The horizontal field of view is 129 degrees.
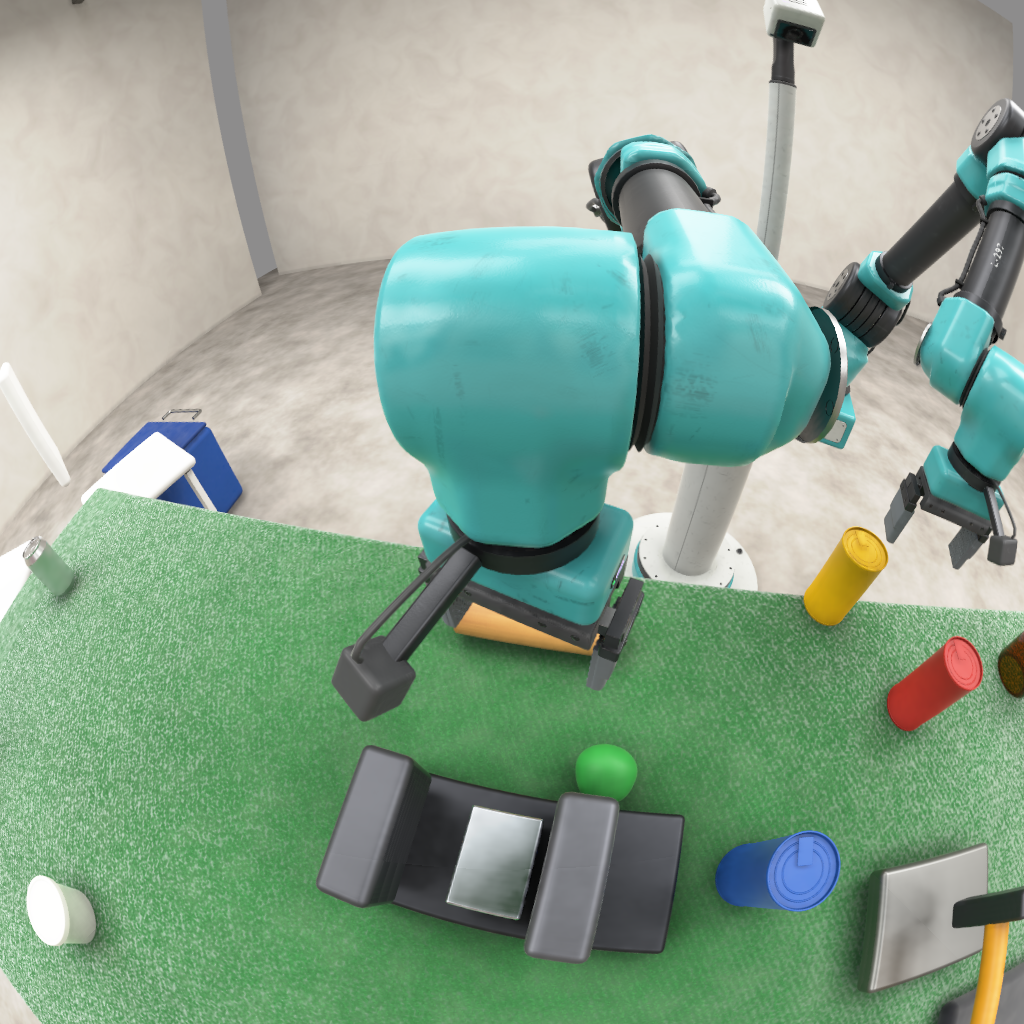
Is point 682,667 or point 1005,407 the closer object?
point 1005,407

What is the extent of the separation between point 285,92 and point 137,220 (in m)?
2.46

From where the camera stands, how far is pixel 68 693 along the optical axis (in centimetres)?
43.9

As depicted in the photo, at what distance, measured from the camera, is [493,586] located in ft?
0.70

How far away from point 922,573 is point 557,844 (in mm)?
1966

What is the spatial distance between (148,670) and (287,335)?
3536 mm

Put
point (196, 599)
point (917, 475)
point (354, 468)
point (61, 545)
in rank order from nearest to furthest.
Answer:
point (917, 475) → point (196, 599) → point (61, 545) → point (354, 468)

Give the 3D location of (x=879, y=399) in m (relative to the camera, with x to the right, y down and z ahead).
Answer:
(2.369, -0.725, 2.203)

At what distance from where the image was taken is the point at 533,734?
434 mm

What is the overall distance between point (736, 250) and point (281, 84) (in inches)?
250.66

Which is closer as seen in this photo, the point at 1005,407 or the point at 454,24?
the point at 1005,407

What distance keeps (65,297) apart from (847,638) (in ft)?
15.55

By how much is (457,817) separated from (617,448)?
379 mm

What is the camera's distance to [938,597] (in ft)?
4.03

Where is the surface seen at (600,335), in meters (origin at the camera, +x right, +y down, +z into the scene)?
(0.022, -0.044, 0.107)

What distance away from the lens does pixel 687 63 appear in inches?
99.51

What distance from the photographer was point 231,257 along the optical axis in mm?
3825

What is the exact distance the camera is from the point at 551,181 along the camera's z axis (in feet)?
12.44

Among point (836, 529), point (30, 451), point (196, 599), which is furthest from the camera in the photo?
point (30, 451)

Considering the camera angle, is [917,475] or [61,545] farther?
[61,545]

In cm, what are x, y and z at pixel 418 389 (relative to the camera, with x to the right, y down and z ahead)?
(-2.6, -3.4, 12.1)

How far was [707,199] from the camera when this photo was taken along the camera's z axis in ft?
0.74

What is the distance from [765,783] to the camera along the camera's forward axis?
0.36m
